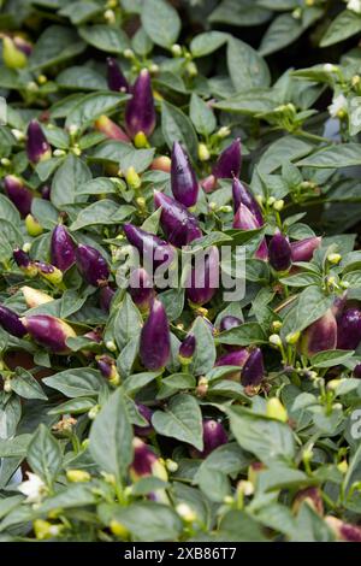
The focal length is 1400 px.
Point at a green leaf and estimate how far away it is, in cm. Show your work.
Pixel: (112, 436)
Edges: (112, 472), (117, 389)
Size in the image = √((117 − 112)² + (472 − 389)²) = 83 px
Physical size ≈ 3.4 cm
Depth = focal length × physical size / size in the image = 1400 × 3.4 / 83 = 57.3 cm
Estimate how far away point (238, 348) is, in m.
0.653
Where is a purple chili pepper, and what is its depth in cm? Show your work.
Pixel: (155, 338)
Edges: (153, 369), (158, 300)
Size in the image = √((158 − 153)² + (369 − 300)²) = 69 px
Physical size ≈ 3.0 cm
Depth = focal length × physical size / size in the image = 1400 × 3.0 / 69 = 60.9 cm
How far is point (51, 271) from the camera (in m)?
0.676
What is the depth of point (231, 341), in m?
0.641
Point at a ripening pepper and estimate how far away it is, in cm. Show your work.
Pixel: (141, 107)
Edges: (138, 133), (143, 69)
Size in the image = √((143 − 138)² + (133 − 69)²) = 64 px
Physical size ≈ 3.5 cm
Depth = focal length × physical size / size in the image = 1400 × 3.5 / 64 = 76.6 cm
